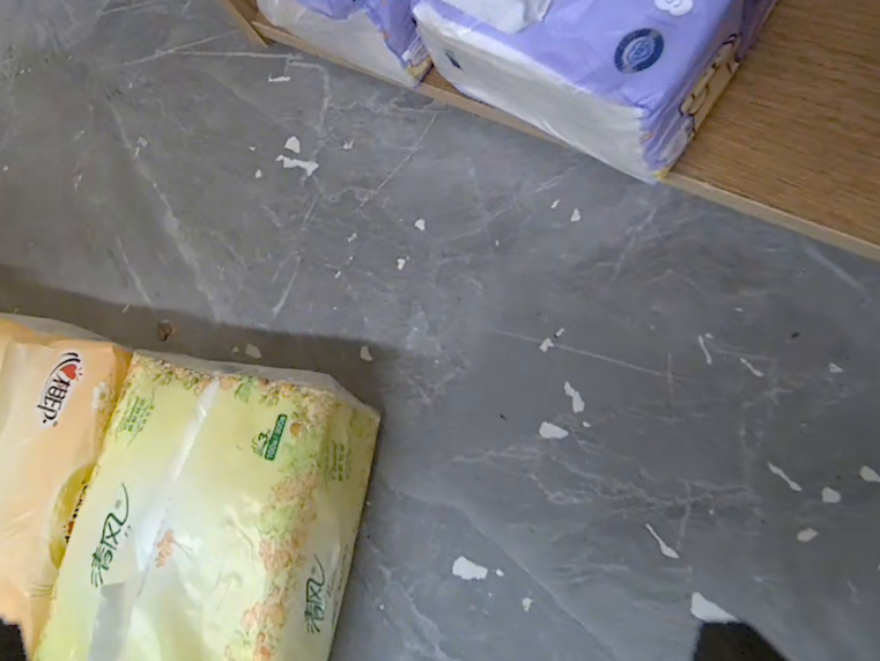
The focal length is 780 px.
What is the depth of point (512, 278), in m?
0.309
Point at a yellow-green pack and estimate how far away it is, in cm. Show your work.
Position in the image: (216, 523)
Edge pixels: (71, 534), (340, 602)
Apparent span = sqrt((340 - 71)^2 + (602 - 534)^2) = 277 px
Actual span ≈ 9.8 cm
Distance from the camera = focal length * actual span / apparent span = 780 * 9.8 / 277 = 27.6 cm
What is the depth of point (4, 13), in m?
0.519
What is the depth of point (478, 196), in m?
0.328
